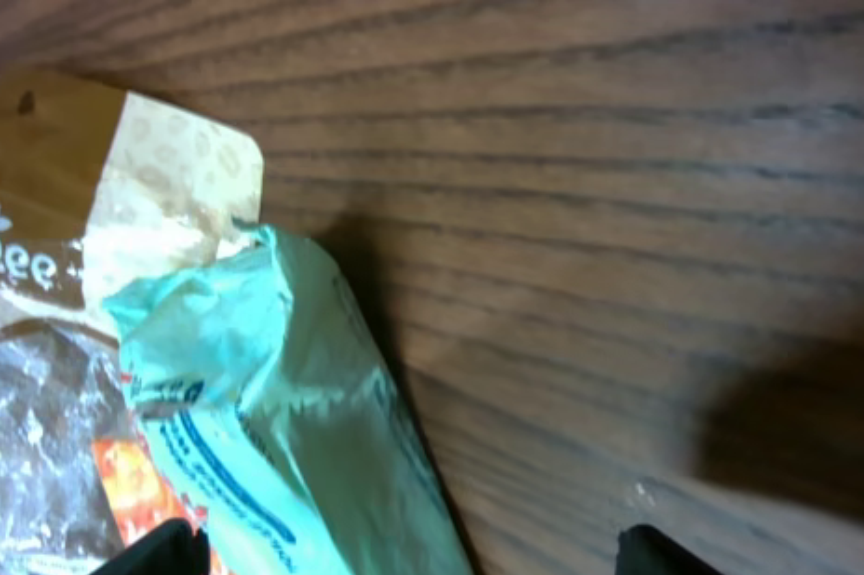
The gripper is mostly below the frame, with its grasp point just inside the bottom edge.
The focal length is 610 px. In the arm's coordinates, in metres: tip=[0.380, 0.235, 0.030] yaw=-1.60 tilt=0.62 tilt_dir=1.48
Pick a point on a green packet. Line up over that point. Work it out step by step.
Green packet: pixel (263, 397)
Going straight down, the gripper lands at: (534, 445)
Gap right in the picture ≈ -0.038 m
Gap up in the picture ≈ 0.015 m
Picture right, in the arm's axes = (cos(yaw), sin(yaw)) = (cos(-1.60), sin(-1.60)) = (-0.029, -1.000)
Picture up, in the arm's axes = (-sin(yaw), cos(yaw)) = (1.000, -0.029)
Move = gap right * picture right + gap up * picture up = -0.038 * (-0.029, -1.000) + 0.015 * (1.000, -0.029) = (0.016, 0.038) m
Target = tip + move = (0.380, 0.235) + (0.016, 0.038) = (0.396, 0.273) m
Distance to move = sqrt(0.016^2 + 0.038^2) = 0.041 m
Lined up already (within 0.02 m)? 0.041 >= 0.02, so no
